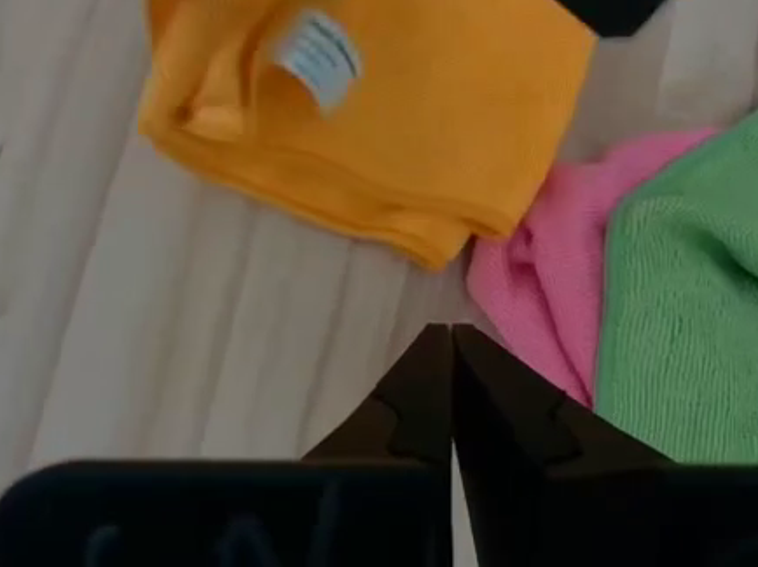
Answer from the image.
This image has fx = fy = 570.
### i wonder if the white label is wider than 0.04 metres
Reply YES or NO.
NO.

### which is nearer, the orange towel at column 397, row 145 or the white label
The white label.

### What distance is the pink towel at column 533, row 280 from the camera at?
0.212 metres.

